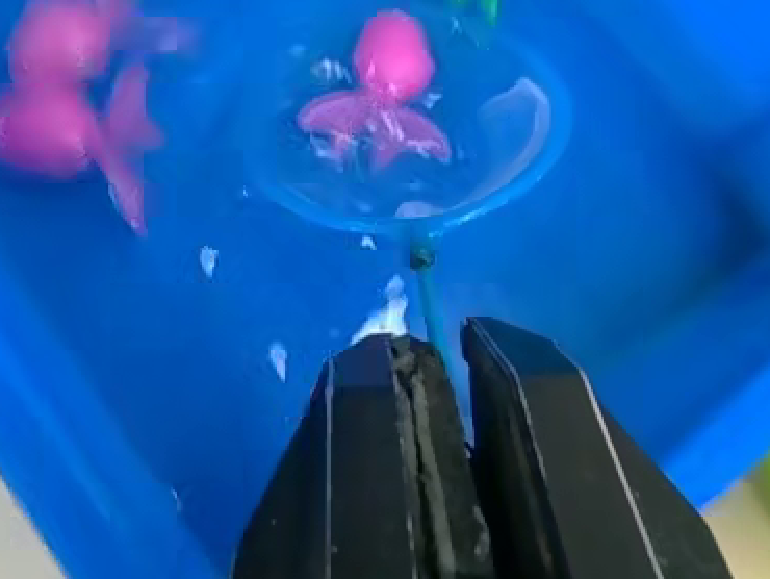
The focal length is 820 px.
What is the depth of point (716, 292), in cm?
20.2
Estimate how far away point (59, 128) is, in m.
0.170
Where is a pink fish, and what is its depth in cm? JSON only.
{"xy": [392, 57], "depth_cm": 18.9}
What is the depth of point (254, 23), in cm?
19.4
